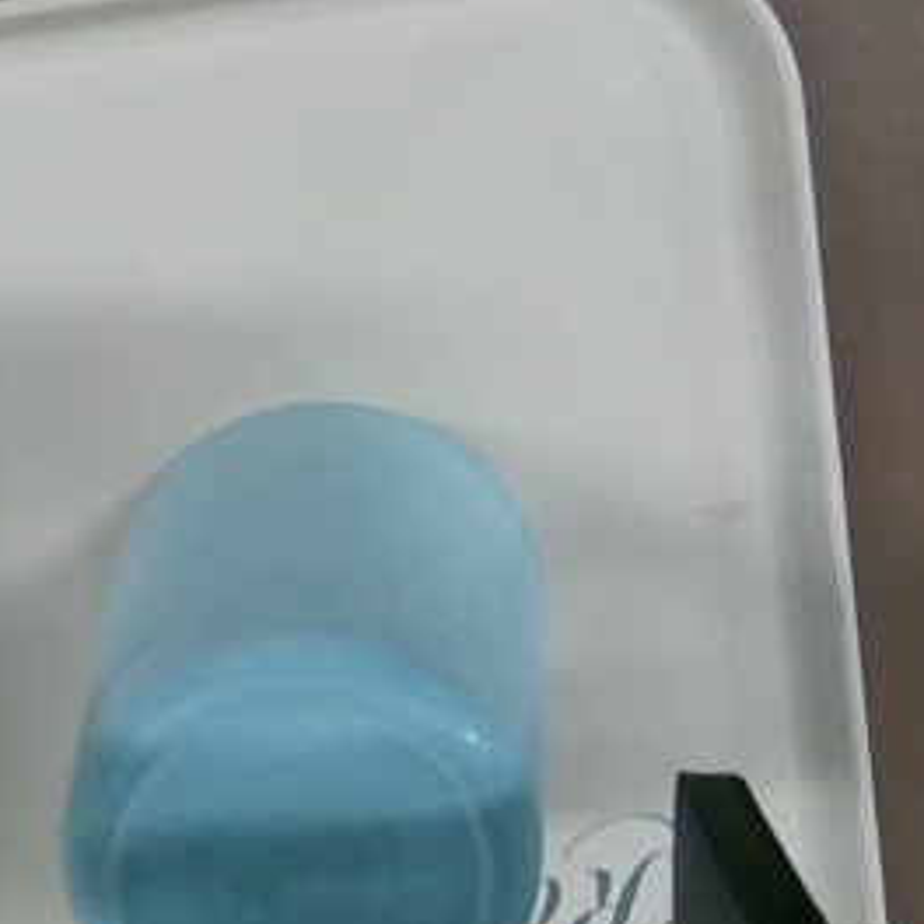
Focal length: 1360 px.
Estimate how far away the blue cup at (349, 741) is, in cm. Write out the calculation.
True span ≈ 5.3 cm
Opposite edges: (81, 732), (543, 748)
Span in the image = √((543 - 81)² + (748 - 732)²) = 462 px
Distance from the camera = focal length × true span / span in the image = 1360 × 5.3 / 462 = 15.6 cm
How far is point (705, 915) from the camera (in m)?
0.134
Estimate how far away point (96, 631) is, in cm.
23.5
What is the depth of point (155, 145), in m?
0.224
